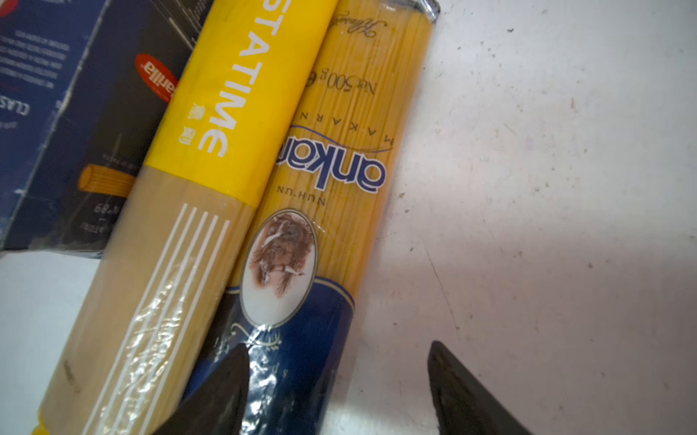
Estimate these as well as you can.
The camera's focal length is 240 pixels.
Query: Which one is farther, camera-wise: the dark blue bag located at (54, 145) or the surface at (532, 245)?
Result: The surface at (532, 245).
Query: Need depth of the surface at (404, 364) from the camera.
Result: 13.4 cm.
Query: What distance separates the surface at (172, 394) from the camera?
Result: 11.5 cm.
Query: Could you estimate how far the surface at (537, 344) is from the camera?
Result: 12.9 cm.
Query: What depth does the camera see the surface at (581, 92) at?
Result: 14.6 cm.
